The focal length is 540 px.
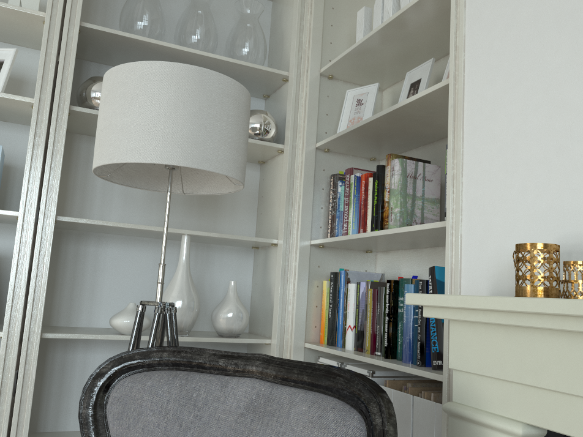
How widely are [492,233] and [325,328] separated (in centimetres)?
103

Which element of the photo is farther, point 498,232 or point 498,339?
point 498,232

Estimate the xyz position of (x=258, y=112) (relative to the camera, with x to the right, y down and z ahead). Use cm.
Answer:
(-14, -45, 229)

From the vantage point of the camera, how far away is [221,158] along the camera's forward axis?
143 centimetres

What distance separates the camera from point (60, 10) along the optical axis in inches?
76.5

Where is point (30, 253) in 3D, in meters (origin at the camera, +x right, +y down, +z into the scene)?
(-0.88, 0.12, 1.82)

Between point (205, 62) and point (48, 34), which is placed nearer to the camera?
point (48, 34)

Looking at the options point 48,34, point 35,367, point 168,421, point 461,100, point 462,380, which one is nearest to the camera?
point 462,380

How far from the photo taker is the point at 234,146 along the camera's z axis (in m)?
1.47

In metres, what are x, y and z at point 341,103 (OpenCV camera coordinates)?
(0.22, -0.50, 2.37)

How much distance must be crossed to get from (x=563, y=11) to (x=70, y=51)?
1.59m

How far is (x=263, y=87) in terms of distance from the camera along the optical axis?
252cm

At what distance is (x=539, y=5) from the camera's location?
121 centimetres

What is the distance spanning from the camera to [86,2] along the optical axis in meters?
2.36

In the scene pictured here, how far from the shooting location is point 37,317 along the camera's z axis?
5.95ft

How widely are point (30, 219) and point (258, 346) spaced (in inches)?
42.5

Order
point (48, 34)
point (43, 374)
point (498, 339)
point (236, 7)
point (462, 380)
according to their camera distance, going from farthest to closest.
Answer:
point (236, 7)
point (43, 374)
point (48, 34)
point (462, 380)
point (498, 339)

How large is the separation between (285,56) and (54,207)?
4.03 feet

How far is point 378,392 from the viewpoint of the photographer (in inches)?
39.2

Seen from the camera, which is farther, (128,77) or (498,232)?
(128,77)

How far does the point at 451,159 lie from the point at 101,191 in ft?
4.96

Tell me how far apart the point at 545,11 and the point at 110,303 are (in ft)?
6.18

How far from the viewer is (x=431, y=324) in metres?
1.55
